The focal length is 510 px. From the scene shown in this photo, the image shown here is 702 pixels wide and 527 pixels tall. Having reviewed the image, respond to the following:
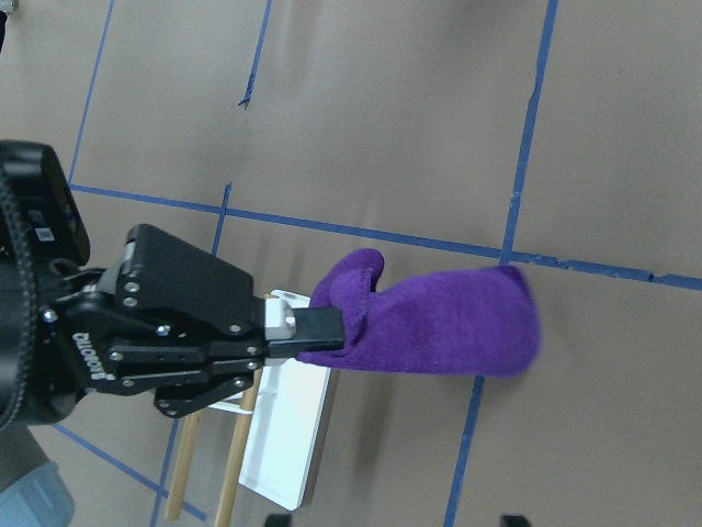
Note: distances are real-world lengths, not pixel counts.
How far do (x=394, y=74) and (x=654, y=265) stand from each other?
35.2 cm

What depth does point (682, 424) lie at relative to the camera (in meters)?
0.42

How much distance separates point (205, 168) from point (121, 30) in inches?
14.98

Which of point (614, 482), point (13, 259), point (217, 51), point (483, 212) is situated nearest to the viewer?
point (13, 259)

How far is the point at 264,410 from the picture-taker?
0.63 meters

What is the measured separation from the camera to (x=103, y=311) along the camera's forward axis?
0.22 metres

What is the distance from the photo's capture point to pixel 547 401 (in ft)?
1.55

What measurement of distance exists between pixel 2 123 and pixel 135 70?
0.45 m

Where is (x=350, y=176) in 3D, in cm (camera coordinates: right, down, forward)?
(-0.2, -10.5, 62.0)

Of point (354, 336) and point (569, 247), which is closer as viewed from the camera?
point (354, 336)

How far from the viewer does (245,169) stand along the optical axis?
712 mm

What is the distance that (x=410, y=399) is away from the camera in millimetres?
542

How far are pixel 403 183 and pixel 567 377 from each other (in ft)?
0.87

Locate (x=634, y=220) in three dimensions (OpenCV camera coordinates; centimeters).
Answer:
(25.4, -3.8, 45.6)

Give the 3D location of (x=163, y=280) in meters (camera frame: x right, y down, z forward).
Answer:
(-0.082, 0.008, 0.221)

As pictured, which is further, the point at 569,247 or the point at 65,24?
the point at 65,24

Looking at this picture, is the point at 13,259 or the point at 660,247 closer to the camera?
the point at 13,259

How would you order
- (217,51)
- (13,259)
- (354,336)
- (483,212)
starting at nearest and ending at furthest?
(13,259) → (354,336) → (483,212) → (217,51)

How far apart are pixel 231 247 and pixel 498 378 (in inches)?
15.60

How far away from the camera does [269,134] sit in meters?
0.70

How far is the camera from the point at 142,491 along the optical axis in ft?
2.41

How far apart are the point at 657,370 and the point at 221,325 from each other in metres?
0.38

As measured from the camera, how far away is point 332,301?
29.9 cm
